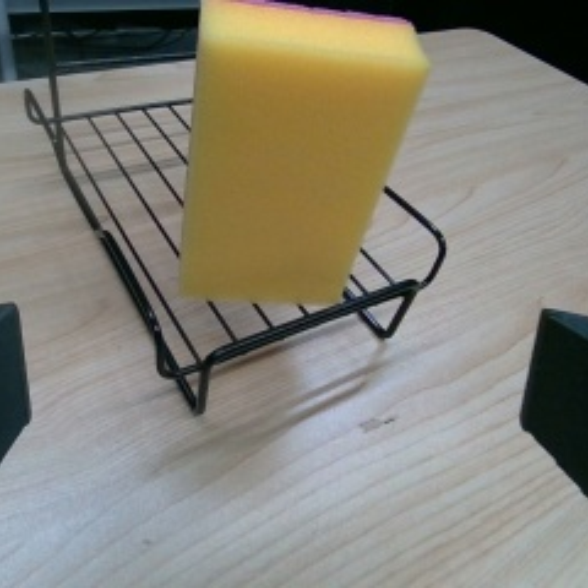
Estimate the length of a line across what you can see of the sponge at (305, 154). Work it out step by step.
Real size ≈ 6.7 cm
Edge pixels: (189, 145), (389, 162)
Apparent size = √((389 - 189)² + (162 - 145)²) = 201 px
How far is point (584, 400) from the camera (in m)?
0.079
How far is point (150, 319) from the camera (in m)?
0.244
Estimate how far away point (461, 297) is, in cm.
30.0
